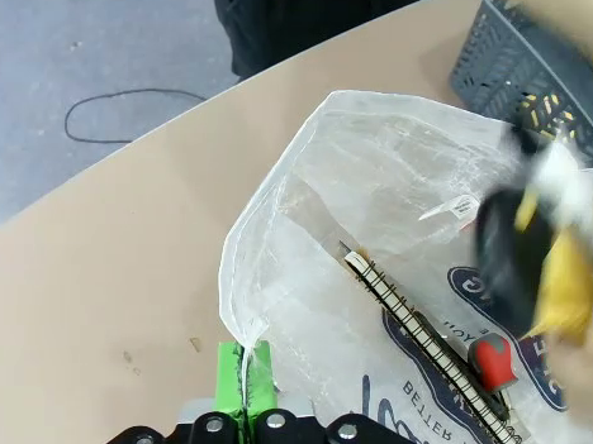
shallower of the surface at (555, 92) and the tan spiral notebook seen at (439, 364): The tan spiral notebook seen at (439, 364).
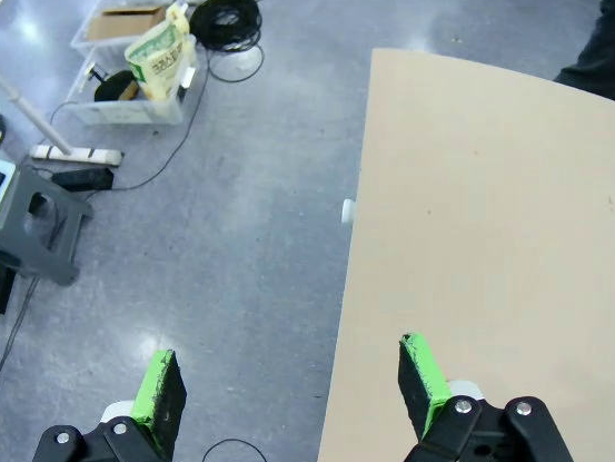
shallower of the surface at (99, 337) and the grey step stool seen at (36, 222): The surface at (99, 337).
